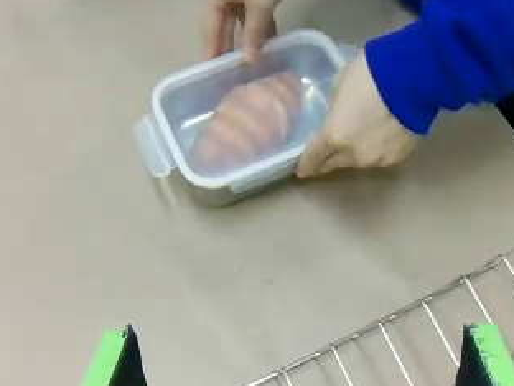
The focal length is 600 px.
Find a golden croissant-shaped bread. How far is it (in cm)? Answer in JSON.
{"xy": [254, 119], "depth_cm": 56.8}
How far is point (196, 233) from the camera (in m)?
0.55
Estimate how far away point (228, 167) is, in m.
0.55
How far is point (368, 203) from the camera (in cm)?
55.8
